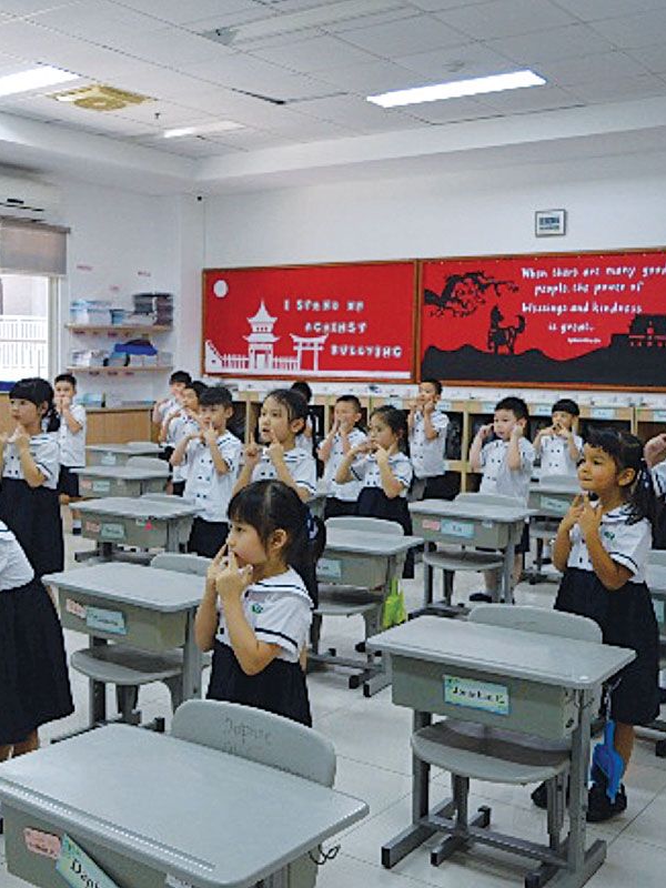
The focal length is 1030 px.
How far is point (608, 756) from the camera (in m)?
3.018
